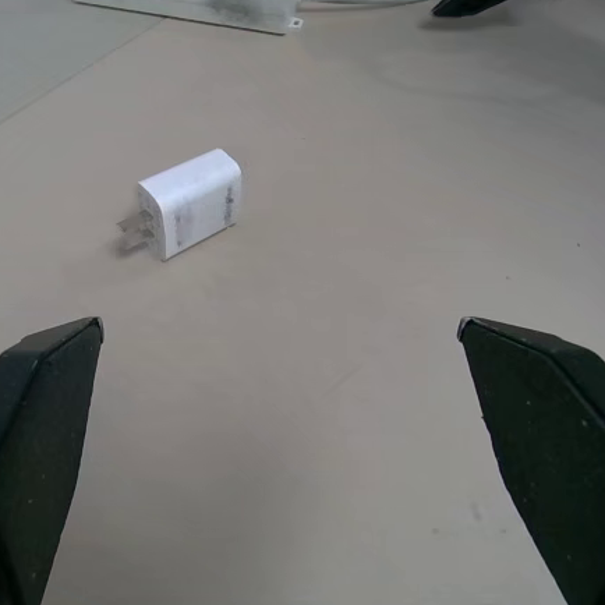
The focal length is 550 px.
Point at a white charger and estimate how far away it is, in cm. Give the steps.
Location: (188, 202)
Edge pixels: (162, 171), (199, 240)
Span in pixels = √((199 − 162)² + (240 − 171)²) = 78 px
Physical span ≈ 3.5 cm
Distance = focal length × physical span ÷ span in pixels = 550 × 3.5 ÷ 78 = 24.7 cm
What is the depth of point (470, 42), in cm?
36.1
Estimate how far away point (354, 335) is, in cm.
22.4
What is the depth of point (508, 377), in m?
0.086
